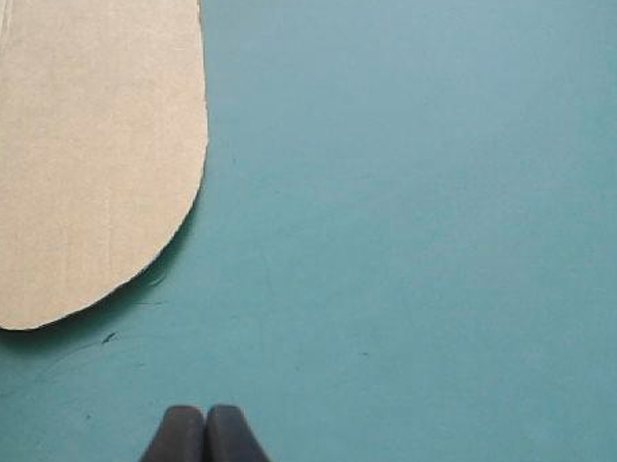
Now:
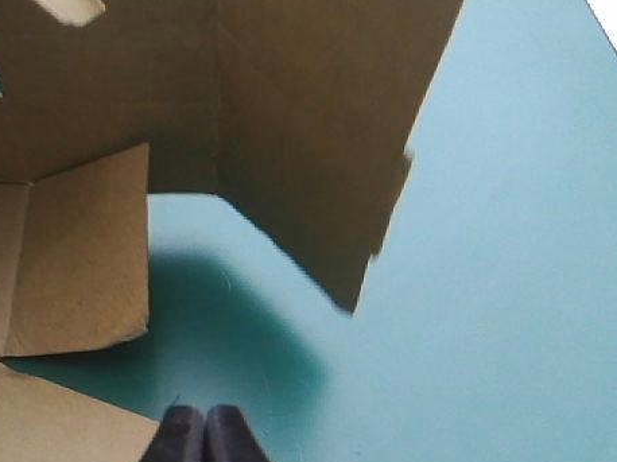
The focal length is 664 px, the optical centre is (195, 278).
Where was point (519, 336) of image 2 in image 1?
[553, 240]
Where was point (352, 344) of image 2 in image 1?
[366, 235]
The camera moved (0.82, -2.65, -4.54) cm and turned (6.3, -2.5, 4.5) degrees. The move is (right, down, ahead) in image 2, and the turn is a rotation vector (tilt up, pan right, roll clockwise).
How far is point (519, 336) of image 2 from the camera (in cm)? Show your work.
Match in image 1: (553, 240)
Lens distortion: small
Corrected for the turn = (553, 240) rotated by (-6.3, 2.5, -4.5) degrees = (589, 283)
Parallax in x = 589 − 519 = 70 px
Pixels from centre = 589 − 195 = 394 px
Depth = (focal length × move right − pixels from centre × move ahead) ÷ parallax = (664 × 0.82 − 394 × (-4.54)) ÷ 70 = (544.48 − (-1788.76)) ÷ 70 = 2333.24 ÷ 70 = 33.3 cm
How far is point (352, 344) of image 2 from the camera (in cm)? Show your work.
Match in image 1: (366, 235)
Lens distortion: small
Corrected for the turn = (366, 235) rotated by (-6.3, 2.5, -4.5) degrees = (396, 293)
Parallax in y = 293 − 344 = -51 px
Pixels from centre = 293 − 278 = 15 px
Depth = (focal length × move down − pixels from centre × move ahead) ÷ parallax = (664 × (-2.65) − 15 × (-4.54)) ÷ (-51) = (-1759.6 − (-68.1)) ÷ (-51) = -1691.5 ÷ (-51) = 33.2 cm
